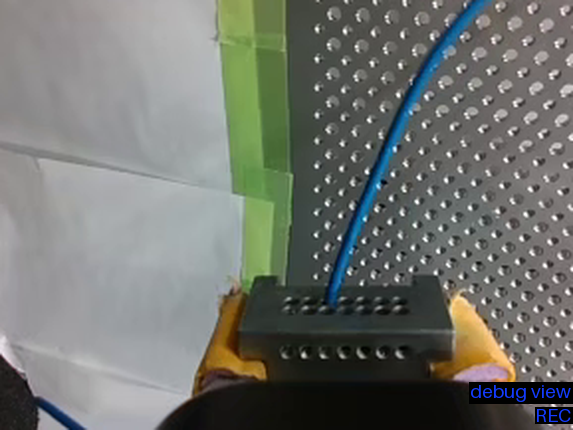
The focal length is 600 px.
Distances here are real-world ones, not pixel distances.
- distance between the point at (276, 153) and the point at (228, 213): 7.1 cm
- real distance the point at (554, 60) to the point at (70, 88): 36.9 cm
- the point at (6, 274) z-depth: 62.9 cm
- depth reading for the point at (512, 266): 44.7 cm
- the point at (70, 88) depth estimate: 50.5 cm
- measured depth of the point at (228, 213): 50.4 cm
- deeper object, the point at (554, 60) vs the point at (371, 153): The point at (371, 153)
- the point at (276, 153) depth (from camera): 46.8 cm
